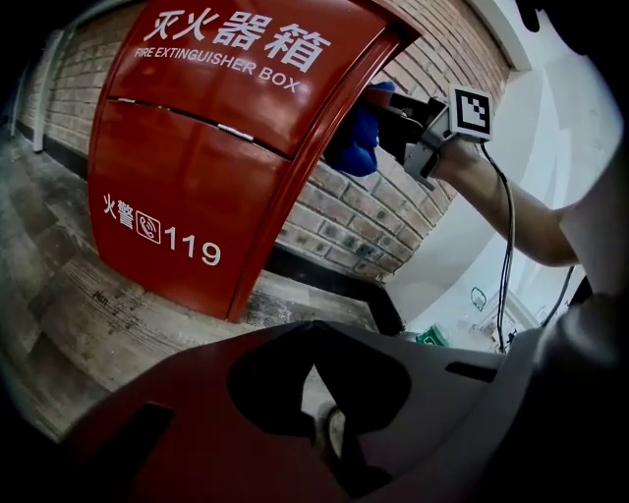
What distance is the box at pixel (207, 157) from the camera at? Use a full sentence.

From where the picture was taken, the box at pixel (207, 157) is about 11.5 cm away.

